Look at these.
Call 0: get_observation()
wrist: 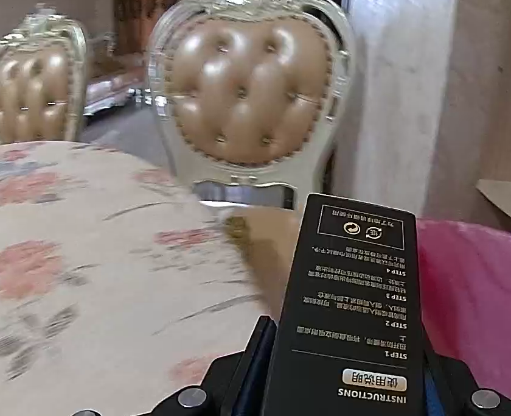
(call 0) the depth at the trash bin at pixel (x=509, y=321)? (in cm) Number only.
29.7

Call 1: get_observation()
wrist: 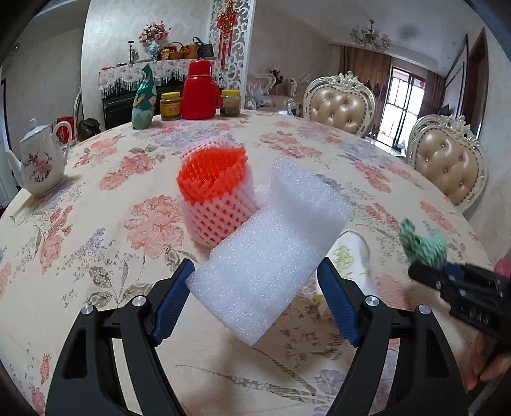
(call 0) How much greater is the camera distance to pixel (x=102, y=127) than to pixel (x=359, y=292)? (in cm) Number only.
387.9

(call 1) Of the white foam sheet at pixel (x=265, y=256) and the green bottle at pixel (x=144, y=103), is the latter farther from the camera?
Yes.

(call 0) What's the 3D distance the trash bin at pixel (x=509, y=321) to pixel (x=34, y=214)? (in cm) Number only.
54.5

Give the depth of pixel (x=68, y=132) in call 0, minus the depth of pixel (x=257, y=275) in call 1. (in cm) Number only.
101.9

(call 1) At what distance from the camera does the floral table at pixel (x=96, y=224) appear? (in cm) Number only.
20.6

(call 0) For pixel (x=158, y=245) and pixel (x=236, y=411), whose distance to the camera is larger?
pixel (x=158, y=245)

